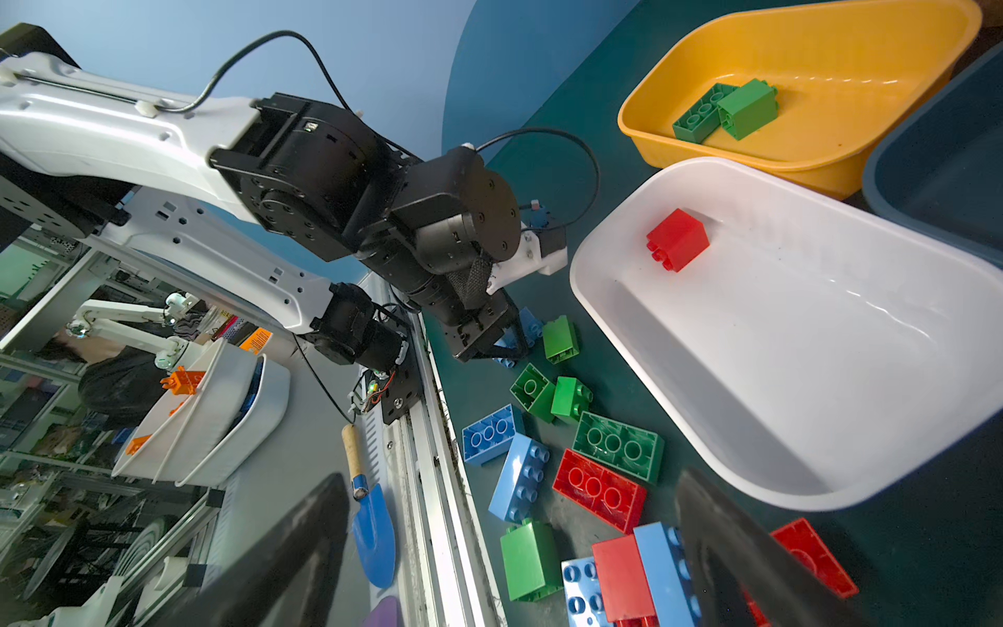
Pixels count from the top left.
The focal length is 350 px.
[request] How far should the jaws open to grab the long blue brick @ <513, 499> in mm?
[reply] 35 mm
[request] What's the length of the vector from the long blue brick @ <513, 499> to the red block @ <586, 482> in mm?
[reply] 65 mm
[request] Which is further off, the yellow tub or the red block @ <586, 482>?
[reply] the yellow tub
[request] How far away does the long blue brick @ <513, 499> sit from the point where this was shot in mm?
[reply] 292 mm
